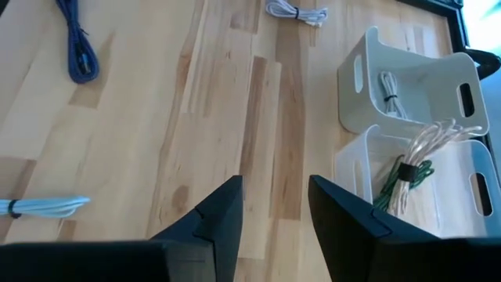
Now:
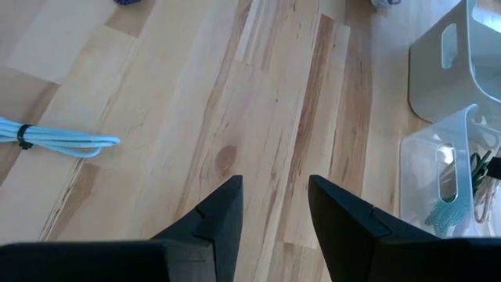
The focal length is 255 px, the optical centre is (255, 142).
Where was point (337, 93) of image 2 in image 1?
[272, 124]
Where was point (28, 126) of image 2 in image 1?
[16, 201]
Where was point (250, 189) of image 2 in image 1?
hidden
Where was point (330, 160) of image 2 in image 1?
[271, 184]
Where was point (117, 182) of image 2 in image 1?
[93, 231]
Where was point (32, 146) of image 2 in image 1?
[21, 215]
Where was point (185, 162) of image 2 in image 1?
[147, 205]
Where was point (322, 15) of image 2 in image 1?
[255, 56]
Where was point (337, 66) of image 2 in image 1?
[271, 100]
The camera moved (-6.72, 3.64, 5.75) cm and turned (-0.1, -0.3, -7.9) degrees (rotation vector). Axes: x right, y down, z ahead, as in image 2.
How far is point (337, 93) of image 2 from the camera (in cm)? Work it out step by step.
Match in image 1: (272, 124)
Lens distortion: small
With the camera's turn undone = (272, 124) rotated by (0.1, 0.3, 7.9) degrees = (276, 126)
Parallax in x = 276 − 337 = -61 px
Pixels from centre = 276 − 255 = 21 px
Depth = (focal length × move right − pixels from centre × move ahead) / parallax = (255 × (-6.72) − 21 × 5.75) / (-61) = (-1713.6 − 120.75) / (-61) = -1834.35 / (-61) = 30.1 cm
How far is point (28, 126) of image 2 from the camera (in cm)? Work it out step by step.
Match in image 1: (16, 201)
Lens distortion: small
With the camera's turn undone = (16, 201) rotated by (0.1, 0.3, 7.9) degrees = (13, 167)
Parallax in y = 167 − 126 = 41 px
Pixels from centre = 167 − 142 = 25 px
Depth = (focal length × move down − pixels from centre × move ahead) / parallax = (255 × 3.64 − 25 × 5.75) / 41 = (928.2 − 143.75) / 41 = 784.45 / 41 = 19.1 cm
